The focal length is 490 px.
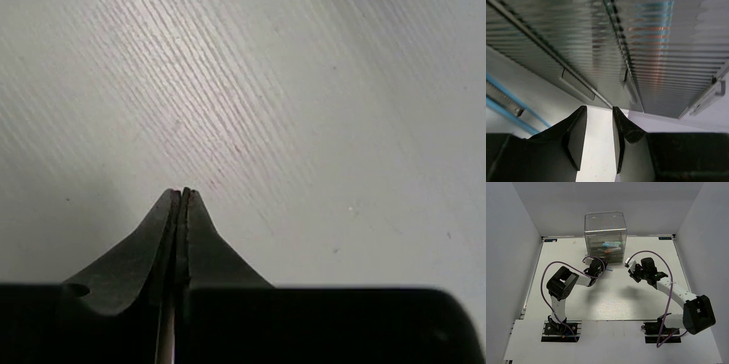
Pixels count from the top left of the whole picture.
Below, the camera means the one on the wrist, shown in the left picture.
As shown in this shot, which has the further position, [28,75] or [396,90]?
[396,90]

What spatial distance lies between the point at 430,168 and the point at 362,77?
0.214ft

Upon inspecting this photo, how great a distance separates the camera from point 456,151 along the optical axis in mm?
284

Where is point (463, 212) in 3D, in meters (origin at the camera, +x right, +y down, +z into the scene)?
(0.125, 0.017, 0.289)

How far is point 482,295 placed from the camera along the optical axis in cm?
29.7

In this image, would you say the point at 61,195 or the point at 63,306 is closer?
the point at 63,306

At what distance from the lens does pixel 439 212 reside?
285mm

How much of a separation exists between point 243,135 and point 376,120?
75mm

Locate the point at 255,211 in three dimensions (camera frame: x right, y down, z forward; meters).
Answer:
(0.006, 0.015, 0.257)

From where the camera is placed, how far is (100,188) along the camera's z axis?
0.235 m

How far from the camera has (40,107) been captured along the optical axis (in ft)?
0.734

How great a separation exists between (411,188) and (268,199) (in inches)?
3.27

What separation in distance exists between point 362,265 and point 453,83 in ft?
0.373

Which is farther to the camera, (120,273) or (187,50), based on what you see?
(187,50)

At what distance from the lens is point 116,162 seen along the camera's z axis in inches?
9.28

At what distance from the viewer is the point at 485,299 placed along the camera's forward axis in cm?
29.8

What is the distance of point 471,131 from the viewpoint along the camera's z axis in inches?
11.25
